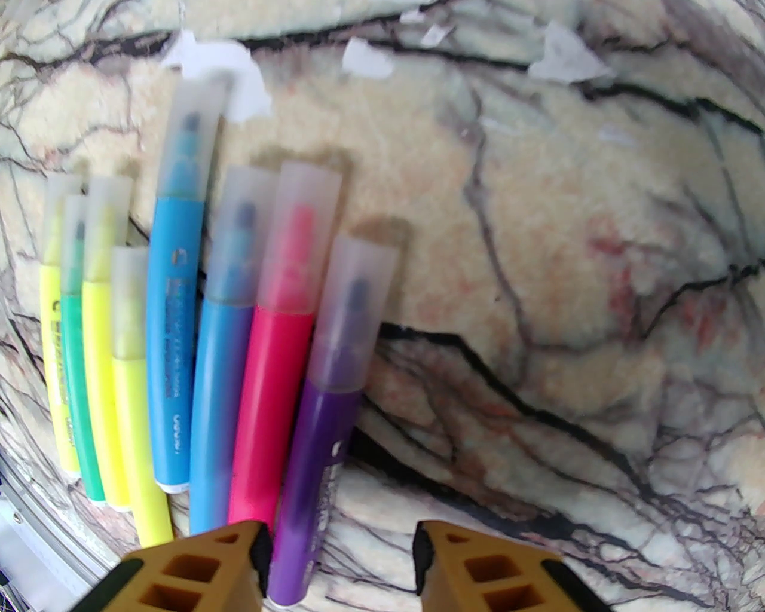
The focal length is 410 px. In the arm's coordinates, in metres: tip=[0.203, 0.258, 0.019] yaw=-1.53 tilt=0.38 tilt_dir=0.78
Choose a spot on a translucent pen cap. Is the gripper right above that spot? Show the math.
Translucent pen cap: at (301, 233)
Spot straight below the gripper: (371, 465)
Gap right in the picture ≈ -0.017 m
Gap up in the picture ≈ 0.065 m
Picture right, in the arm's axes = (cos(yaw), sin(yaw)) = (cos(-1.53), sin(-1.53)) = (0.041, -0.999)
Picture up, in the arm's axes = (-sin(yaw), cos(yaw)) = (0.999, 0.041)
Move = gap right · picture right + gap up · picture up = -0.017 · (0.041, -0.999) + 0.065 · (0.999, 0.041) = (0.064, 0.020) m
Target = tip + move = (0.203, 0.258) + (0.064, 0.020) = (0.267, 0.278) m
Length of the move = √(0.064² + 0.020²) = 0.067 m
Lined up (within 0.02 m)? 0.067 ≥ 0.02, so no
